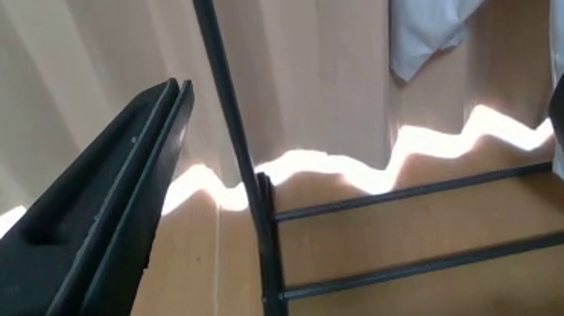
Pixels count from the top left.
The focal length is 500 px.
Which has the lower depth value, the spot at pixel (499, 85) or the spot at pixel (196, 32)?
the spot at pixel (196, 32)
Of the two, the spot at pixel (152, 286) and the spot at pixel (528, 315), which one is farther back?
the spot at pixel (152, 286)
Estimate, in the real 3D scene, the distance from the spot at pixel (152, 286) to the spot at pixel (499, 85).
753 mm
Distance from camera: which is greater, the spot at pixel (148, 18) or the spot at pixel (318, 158)?
the spot at pixel (318, 158)
Camera distance of the spot at pixel (177, 205)?
1063 mm
If you measured straight from the spot at pixel (196, 32) to the spot at pixel (148, 18) with a ruler, what would you get?
84 mm
